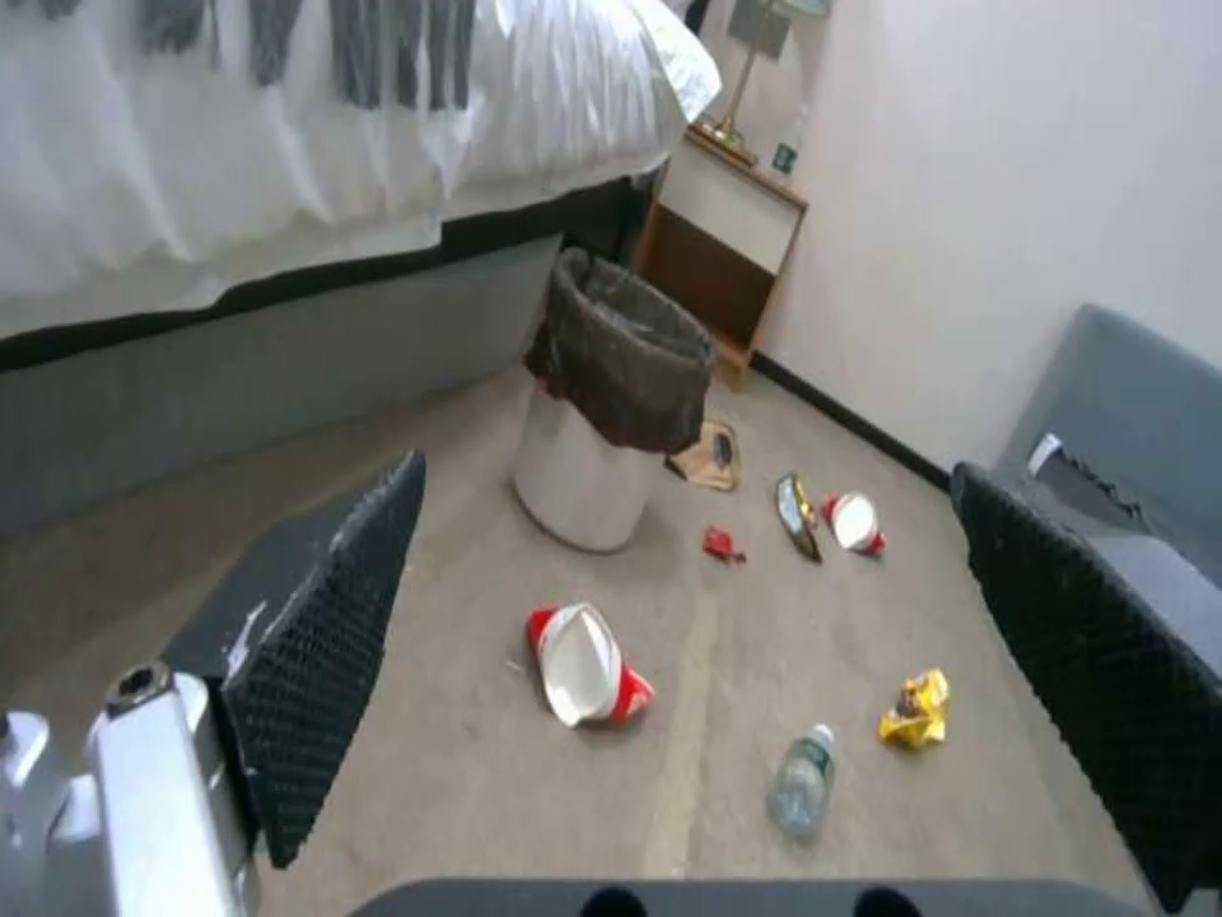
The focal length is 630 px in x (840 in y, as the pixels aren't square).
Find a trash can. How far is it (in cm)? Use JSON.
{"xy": [621, 361], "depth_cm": 78.1}
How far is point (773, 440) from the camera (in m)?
1.645
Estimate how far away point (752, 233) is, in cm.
165.6
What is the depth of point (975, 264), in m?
1.816
